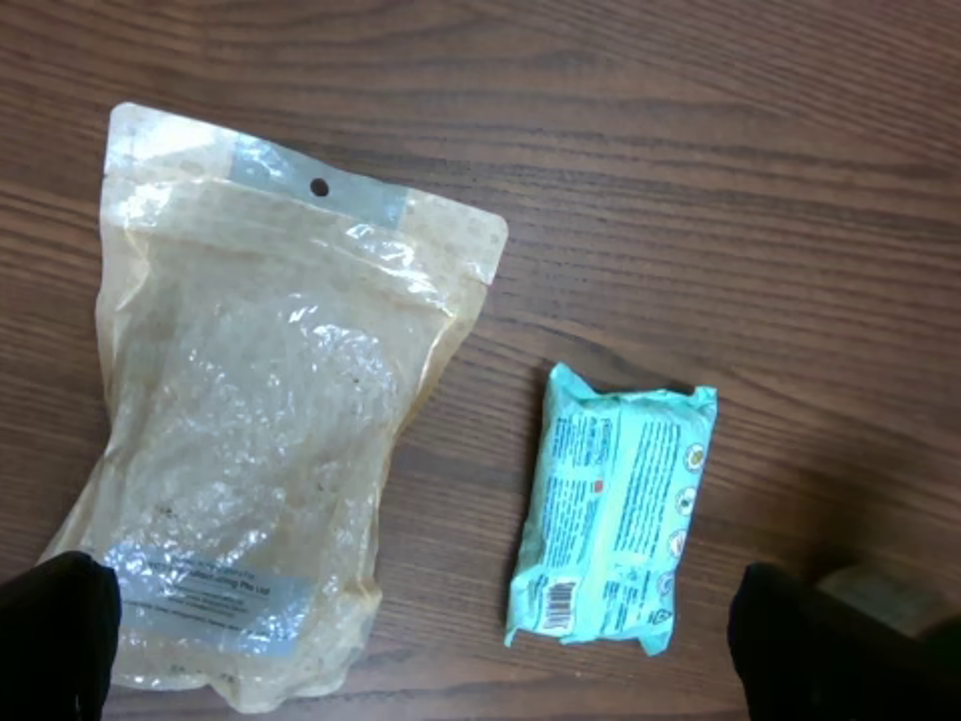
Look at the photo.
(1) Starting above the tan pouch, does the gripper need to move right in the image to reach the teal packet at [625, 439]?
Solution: yes
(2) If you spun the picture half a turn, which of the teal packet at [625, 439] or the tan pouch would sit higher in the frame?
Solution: the teal packet
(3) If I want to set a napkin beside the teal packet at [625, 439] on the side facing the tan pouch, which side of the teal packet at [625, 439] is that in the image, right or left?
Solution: left
